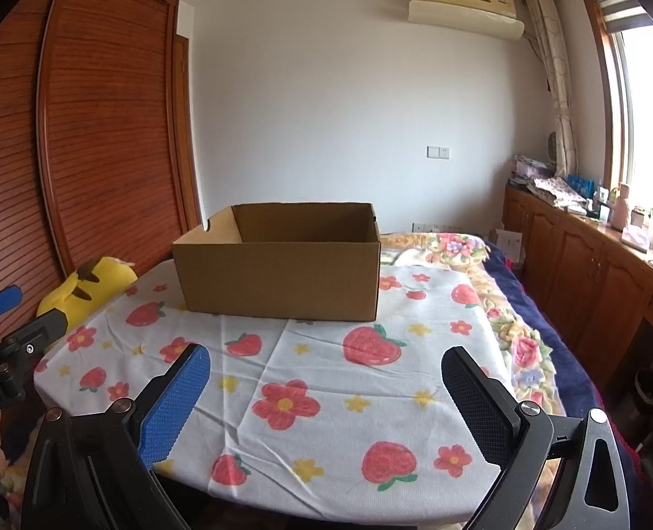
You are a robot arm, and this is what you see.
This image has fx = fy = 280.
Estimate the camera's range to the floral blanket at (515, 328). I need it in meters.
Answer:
Maybe 0.69 metres.
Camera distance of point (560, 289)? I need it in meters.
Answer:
Looks like 1.16 metres.
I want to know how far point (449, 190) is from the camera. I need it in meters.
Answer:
1.93 metres from the camera.
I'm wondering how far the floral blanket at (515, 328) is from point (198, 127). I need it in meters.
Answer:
The distance is about 2.46 metres.
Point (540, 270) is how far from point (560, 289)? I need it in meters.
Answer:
Close to 0.25 metres.
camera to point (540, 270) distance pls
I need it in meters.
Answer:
Roughly 1.38 metres.
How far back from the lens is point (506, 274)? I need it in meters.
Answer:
I'd estimate 1.03 metres.
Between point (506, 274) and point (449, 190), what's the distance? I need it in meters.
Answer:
The distance is about 1.09 metres.
